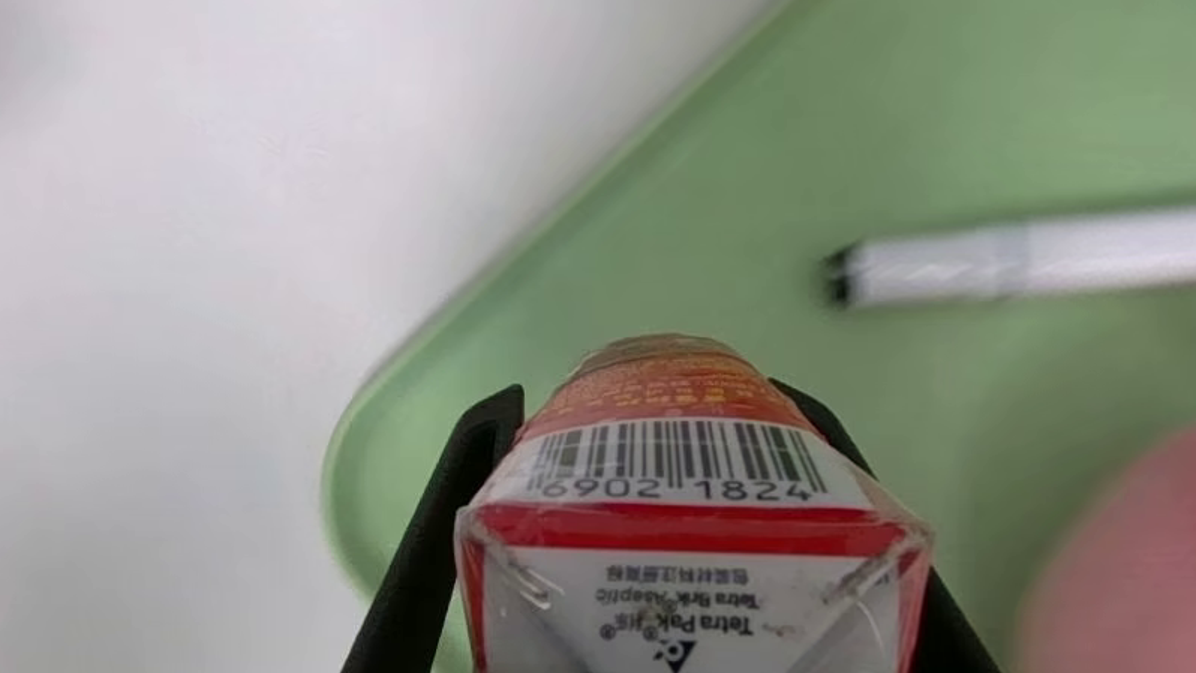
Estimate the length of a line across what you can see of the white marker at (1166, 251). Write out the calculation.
Actual size ~ 1.6 cm
Edge pixels: (1163, 207), (1170, 285)
Size in pixels = sqrt((1170 - 1163)**2 + (285 - 207)**2) = 78 px
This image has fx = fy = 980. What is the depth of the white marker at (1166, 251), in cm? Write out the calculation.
Depth = focal length * actual size / size in pixels = 980 * 1.6 / 78 = 20.1 cm
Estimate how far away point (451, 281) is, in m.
0.24
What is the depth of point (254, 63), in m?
0.25
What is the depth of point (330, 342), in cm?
24.7
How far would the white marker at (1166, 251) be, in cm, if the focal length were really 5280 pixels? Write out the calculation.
Depth = focal length * actual size / size in pixels = 5280 * 1.6 / 78 = 108.3 cm
